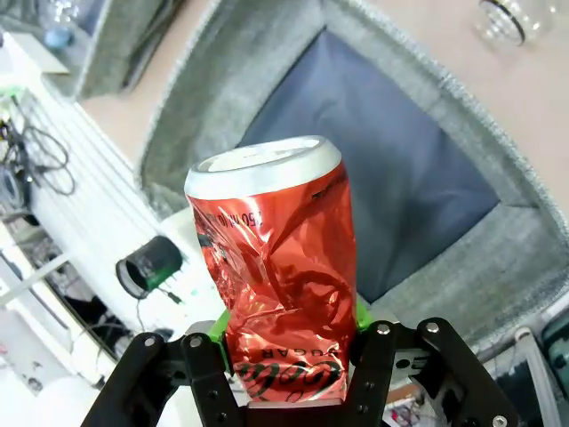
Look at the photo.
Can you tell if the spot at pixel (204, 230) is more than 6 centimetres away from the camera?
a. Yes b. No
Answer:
a
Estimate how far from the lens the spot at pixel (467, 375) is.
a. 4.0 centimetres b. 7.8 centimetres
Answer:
b
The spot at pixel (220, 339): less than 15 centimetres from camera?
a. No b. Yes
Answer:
b
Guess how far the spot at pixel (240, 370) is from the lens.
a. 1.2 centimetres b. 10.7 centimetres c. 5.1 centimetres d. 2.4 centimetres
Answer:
b
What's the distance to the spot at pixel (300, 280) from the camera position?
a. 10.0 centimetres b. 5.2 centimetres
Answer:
a
